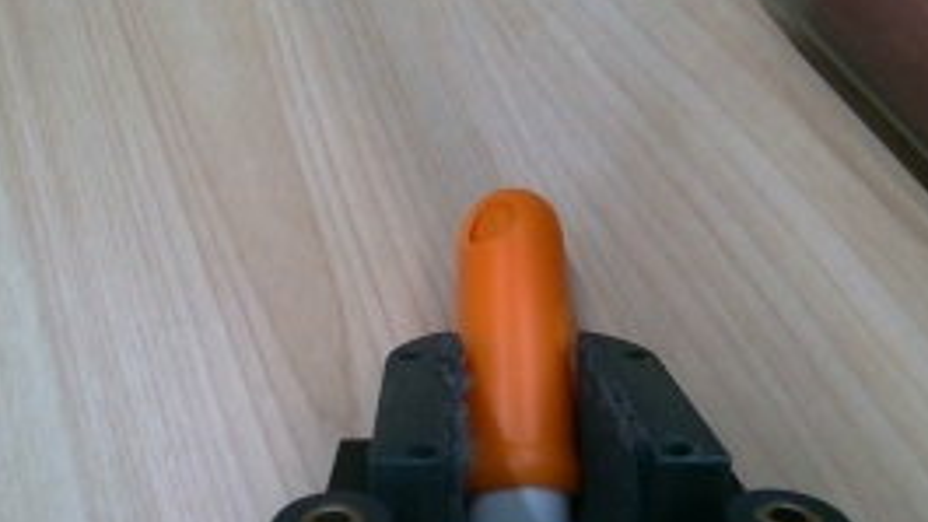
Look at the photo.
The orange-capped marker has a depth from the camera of 3.7 in.
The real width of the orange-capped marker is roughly 0.5 in.
